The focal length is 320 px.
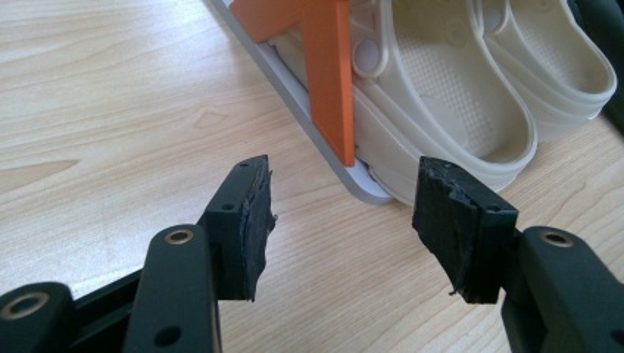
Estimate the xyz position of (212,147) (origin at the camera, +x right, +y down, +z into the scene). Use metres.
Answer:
(-0.059, -0.017, 0.190)

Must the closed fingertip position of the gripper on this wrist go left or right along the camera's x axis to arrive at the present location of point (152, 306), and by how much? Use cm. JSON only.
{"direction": "left", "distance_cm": 3.6}

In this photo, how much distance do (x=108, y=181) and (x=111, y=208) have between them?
1.5cm

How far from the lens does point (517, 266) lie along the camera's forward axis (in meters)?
0.070

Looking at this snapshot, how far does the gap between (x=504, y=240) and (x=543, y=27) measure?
0.820 feet

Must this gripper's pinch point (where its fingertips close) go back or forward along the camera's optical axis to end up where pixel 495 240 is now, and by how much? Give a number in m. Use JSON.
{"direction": "back", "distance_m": 0.038}

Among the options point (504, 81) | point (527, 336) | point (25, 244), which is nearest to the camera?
point (527, 336)

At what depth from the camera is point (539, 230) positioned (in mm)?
71

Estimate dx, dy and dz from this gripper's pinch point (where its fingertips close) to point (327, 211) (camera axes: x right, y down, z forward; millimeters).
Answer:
(-1, 19, 80)

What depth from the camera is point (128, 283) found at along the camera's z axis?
2.68 inches

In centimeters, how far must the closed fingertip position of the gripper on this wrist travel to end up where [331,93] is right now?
8.0

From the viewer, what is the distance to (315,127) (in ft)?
0.661

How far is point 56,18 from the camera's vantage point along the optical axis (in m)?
0.199

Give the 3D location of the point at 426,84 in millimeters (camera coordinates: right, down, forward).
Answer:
(72, -58, 201)

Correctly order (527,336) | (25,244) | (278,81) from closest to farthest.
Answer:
(527,336)
(25,244)
(278,81)

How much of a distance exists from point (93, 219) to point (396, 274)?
16.4cm

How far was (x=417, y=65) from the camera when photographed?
0.679ft

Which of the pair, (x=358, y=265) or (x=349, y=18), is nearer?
(x=349, y=18)

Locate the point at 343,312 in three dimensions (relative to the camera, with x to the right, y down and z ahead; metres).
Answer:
(0.017, 0.072, 0.169)

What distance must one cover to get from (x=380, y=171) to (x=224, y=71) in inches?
4.90

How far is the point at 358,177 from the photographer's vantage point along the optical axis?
0.642ft

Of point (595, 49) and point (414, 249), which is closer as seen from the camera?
point (414, 249)

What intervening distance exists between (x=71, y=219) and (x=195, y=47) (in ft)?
0.435

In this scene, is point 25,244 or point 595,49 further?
point 595,49

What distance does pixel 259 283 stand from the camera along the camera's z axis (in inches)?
6.45

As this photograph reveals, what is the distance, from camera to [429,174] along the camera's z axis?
0.096 metres

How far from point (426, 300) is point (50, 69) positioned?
25.5 cm
